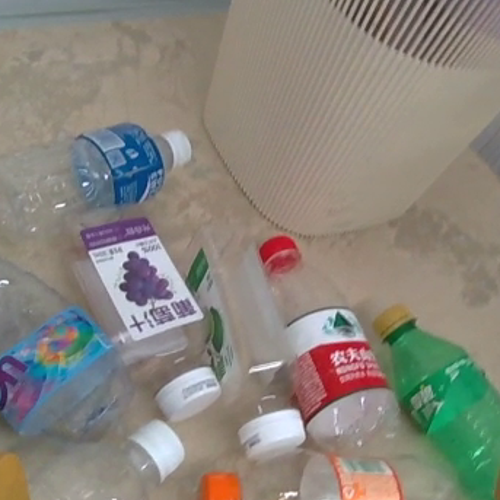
For the bottles located at (331, 370) versus the bin located at (375, 108) in the camera frame, the vertical direction is down.
On the horizontal axis of the image, the gripper is positioned relative to the bottles located at (331, 370) on the left.
In image terms, to be aligned with the gripper, the bin located at (375, 108) must travel to the left.
